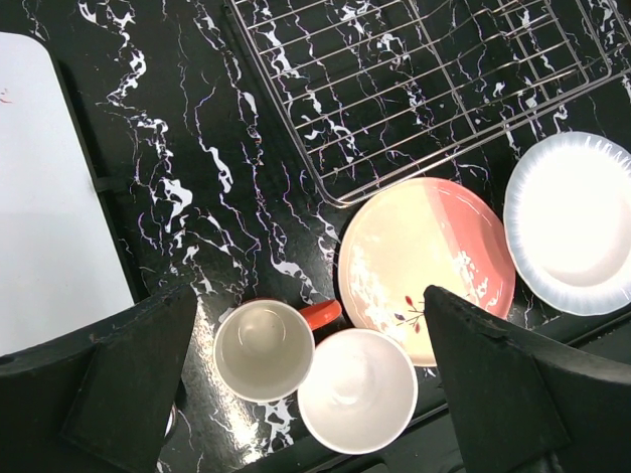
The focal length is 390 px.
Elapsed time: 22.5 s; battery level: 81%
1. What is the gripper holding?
Nothing
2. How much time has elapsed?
The elapsed time is 22.5 seconds.
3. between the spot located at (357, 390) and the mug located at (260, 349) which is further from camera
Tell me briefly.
That's the spot located at (357, 390).
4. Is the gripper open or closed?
Open
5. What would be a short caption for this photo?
Dishes and a wire rack on black marble
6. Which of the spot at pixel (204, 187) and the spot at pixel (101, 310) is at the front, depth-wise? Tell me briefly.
The spot at pixel (101, 310), it seems.
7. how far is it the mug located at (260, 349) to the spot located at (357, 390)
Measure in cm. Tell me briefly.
Roughly 13.7 centimeters.
